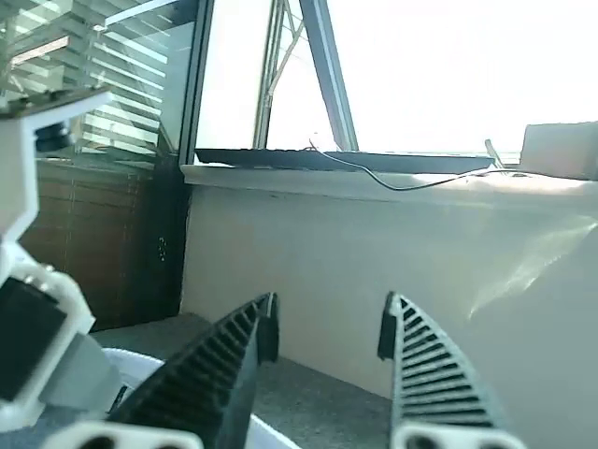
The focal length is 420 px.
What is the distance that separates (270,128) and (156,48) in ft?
0.881

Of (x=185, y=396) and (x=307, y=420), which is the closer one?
(x=185, y=396)

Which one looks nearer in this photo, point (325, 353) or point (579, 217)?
point (579, 217)

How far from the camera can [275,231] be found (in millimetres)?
621

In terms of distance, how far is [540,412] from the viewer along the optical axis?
0.407 meters

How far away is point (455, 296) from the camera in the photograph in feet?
1.497

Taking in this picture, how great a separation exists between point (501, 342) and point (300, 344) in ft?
0.881

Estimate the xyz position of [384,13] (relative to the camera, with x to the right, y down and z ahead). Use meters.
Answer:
(0.149, -0.422, 0.846)

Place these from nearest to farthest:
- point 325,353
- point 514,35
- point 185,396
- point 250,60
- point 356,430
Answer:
point 185,396 < point 356,430 < point 325,353 < point 514,35 < point 250,60

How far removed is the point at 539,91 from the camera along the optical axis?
2.413 feet

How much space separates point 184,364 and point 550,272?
15.68 inches

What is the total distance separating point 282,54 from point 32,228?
0.579m

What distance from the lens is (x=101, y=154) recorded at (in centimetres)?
65.8

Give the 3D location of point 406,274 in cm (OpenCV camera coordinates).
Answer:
(11.3, 5.8, 49.0)

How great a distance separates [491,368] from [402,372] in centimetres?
39.8

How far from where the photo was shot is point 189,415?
0.081 m

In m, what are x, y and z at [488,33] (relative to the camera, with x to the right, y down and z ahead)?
(0.313, -0.336, 0.742)

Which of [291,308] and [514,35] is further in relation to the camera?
[514,35]

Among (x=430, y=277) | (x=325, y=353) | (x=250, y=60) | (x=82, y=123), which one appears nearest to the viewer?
(x=430, y=277)

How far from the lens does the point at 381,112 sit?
0.967 m

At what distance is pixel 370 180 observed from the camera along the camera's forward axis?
474 mm

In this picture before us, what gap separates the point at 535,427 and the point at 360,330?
208 mm

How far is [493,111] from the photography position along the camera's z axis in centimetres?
80.1
